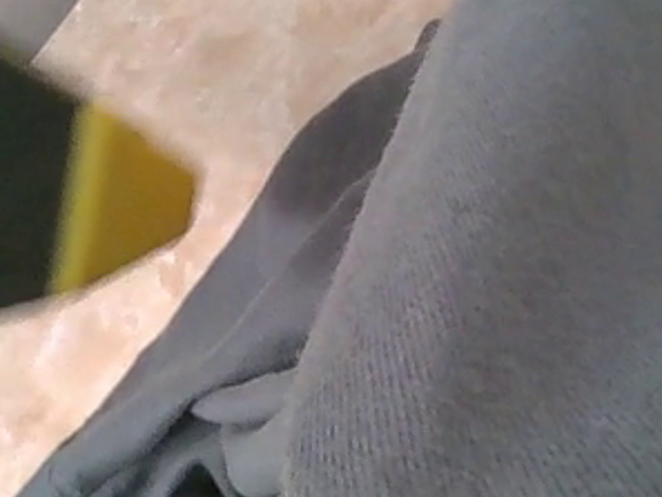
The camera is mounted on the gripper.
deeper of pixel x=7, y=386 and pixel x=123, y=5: Pixel x=123, y=5.
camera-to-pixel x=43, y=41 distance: 0.76 meters.
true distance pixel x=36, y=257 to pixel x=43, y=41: 0.68 meters.
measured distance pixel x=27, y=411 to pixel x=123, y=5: 0.33 meters.
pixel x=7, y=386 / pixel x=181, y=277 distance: 0.12 meters.
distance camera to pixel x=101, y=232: 0.15 meters.
